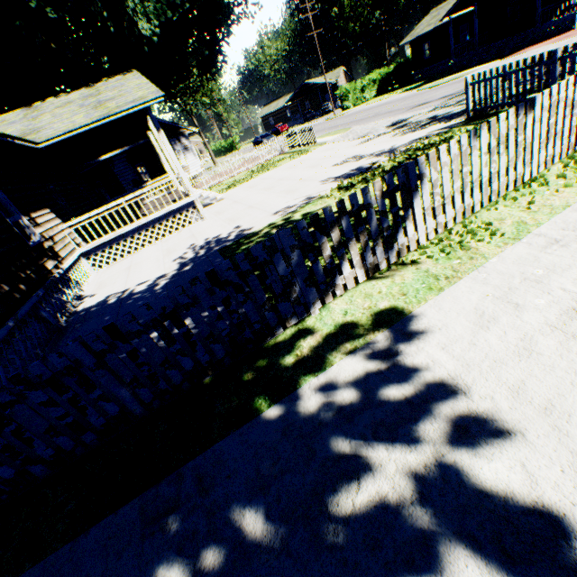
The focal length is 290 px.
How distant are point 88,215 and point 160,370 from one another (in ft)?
31.1

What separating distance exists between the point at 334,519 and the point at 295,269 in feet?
8.18

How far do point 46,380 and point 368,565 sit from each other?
3263mm

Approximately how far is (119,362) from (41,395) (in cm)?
77

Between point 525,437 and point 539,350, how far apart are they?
0.86 metres

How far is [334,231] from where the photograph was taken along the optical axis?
371 cm

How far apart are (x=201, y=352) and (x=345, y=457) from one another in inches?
79.7

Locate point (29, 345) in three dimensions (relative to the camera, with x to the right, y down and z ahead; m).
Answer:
(-5.45, 1.20, 6.07)

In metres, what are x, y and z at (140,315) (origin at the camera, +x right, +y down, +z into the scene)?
(-3.27, 0.59, 6.36)

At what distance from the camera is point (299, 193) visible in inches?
405

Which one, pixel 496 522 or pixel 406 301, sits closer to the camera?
pixel 496 522

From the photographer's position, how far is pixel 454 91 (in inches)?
675

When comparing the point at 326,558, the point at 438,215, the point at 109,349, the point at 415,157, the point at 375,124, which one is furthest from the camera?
the point at 375,124

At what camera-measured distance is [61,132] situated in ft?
30.9

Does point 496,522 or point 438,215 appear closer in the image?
point 496,522

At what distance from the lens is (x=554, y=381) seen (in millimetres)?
2227

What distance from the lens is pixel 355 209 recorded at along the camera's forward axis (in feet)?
12.2

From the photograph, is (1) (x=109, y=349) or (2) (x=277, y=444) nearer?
(2) (x=277, y=444)

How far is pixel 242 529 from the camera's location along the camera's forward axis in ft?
7.11

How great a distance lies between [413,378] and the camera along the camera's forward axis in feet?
8.81

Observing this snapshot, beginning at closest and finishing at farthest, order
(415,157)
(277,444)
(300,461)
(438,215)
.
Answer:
(300,461), (277,444), (438,215), (415,157)

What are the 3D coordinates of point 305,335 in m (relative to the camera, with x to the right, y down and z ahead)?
(0.22, 0.62, 3.75)

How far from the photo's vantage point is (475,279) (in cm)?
346
